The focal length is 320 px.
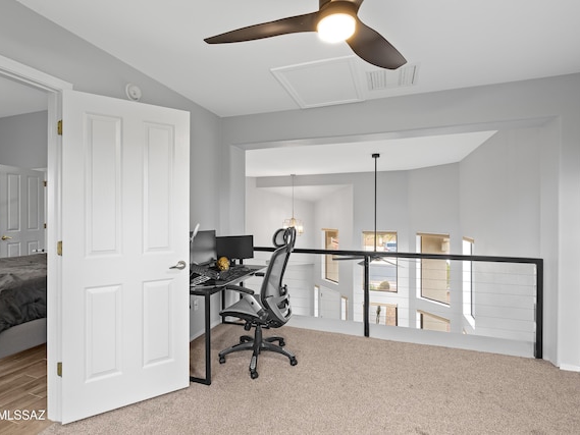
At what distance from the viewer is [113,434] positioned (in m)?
1.82

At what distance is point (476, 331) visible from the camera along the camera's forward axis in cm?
478

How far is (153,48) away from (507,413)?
11.2ft

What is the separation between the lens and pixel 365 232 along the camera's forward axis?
7806 mm

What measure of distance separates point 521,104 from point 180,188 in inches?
116

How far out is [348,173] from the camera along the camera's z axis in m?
7.94

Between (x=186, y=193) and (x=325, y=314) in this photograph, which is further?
(x=325, y=314)

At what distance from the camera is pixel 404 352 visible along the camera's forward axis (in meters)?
2.98

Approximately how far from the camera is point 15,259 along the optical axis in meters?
3.54

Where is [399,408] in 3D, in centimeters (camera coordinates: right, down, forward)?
(72, 126, 212)

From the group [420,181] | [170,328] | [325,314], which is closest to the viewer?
[170,328]

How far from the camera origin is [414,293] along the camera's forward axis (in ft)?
23.7

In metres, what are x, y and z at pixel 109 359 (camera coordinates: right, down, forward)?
(-1.19, 0.94, 2.07)

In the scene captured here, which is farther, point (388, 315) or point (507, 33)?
point (388, 315)

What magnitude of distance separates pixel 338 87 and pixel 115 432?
302 centimetres

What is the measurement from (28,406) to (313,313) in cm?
786

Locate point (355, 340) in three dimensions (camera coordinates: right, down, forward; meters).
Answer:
(0.66, 1.26, 3.25)

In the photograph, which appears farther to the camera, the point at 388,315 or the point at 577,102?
the point at 388,315

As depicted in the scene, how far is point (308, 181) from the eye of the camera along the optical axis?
8280 mm

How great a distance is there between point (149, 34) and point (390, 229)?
6.59m

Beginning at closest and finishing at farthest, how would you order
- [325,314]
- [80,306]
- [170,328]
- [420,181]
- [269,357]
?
[80,306] < [170,328] < [269,357] < [420,181] < [325,314]

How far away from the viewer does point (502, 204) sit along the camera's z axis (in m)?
4.10

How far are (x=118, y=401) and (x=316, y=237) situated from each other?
8.32 meters
